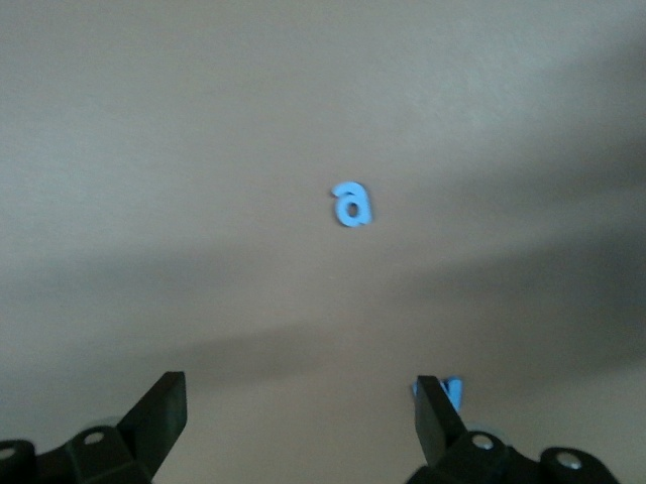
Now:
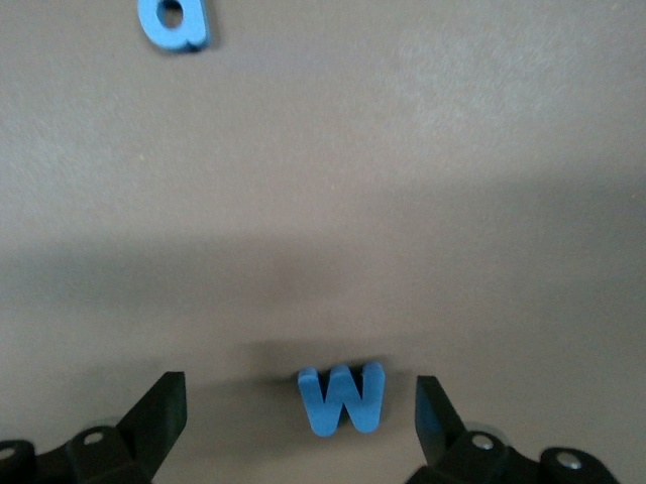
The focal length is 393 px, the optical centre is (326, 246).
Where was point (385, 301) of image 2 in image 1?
[458, 342]
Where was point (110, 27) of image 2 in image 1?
[318, 215]
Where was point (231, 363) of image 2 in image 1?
[377, 380]
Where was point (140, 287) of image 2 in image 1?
[329, 343]
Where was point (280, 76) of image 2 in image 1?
[403, 233]
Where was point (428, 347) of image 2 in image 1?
[481, 365]
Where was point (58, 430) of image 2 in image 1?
[281, 423]
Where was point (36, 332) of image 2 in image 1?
[272, 370]
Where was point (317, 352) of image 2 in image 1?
[423, 371]
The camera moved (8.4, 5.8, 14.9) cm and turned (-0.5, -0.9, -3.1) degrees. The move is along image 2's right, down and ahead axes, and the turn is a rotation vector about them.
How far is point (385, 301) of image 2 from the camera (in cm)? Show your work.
Match in image 1: (458, 342)
Lens distortion: small
With the camera's turn undone = (458, 342) rotated by (0.5, 0.9, 3.1) degrees = (459, 346)
Parallax in x = 459 - 385 = 74 px
Pixels from centre = 459 - 326 = 133 px
Depth = (focal length · move right - pixels from centre · move ahead) / parallax = (393 · 8.4 - 133 · 14.9) / 74 = (3301.2 - 1981.7) / 74 = 1319.5 / 74 = 17.8 cm
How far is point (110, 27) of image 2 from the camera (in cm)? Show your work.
Match in image 1: (318, 215)
Lens distortion: small
With the camera's turn undone = (318, 215) rotated by (0.5, 0.9, 3.1) degrees = (326, 211)
Parallax in x = 326 - 110 = 216 px
Pixels from centre = 326 - 326 = 0 px
Depth = (focal length · move right - pixels from centre · move ahead) / parallax = (393 · 8.4 - 0 · 14.9) / 216 = (3301.2 - 0) / 216 = 3301.2 / 216 = 15.3 cm
